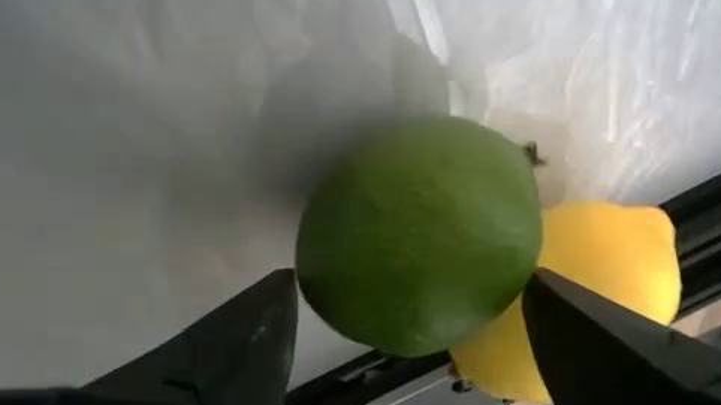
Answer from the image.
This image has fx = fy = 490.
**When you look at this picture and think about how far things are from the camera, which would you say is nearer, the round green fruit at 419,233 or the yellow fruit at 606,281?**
round green fruit

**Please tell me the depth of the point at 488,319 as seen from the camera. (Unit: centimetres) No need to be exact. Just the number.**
10

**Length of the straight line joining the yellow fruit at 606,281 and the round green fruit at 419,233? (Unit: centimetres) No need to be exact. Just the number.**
6

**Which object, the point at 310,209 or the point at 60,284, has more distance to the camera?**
point at 60,284

